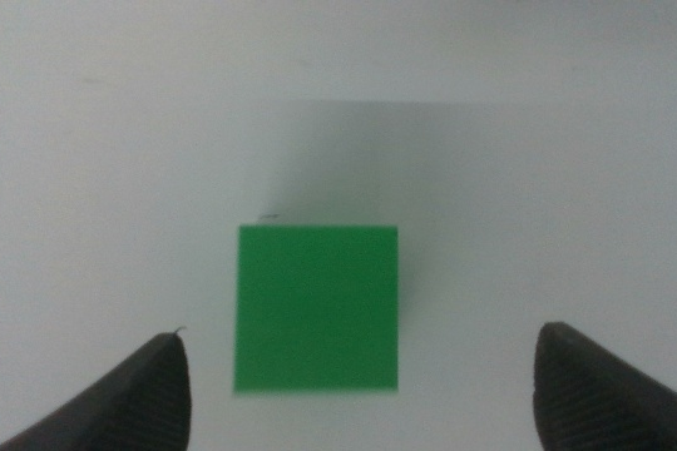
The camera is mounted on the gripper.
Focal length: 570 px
The lateral shift required before the jaws line up with the green cube at (316, 308) is 0.012m to the left.
Looking down the gripper's axis, the fingertips are behind the green cube at (316, 308) by 0.051m.
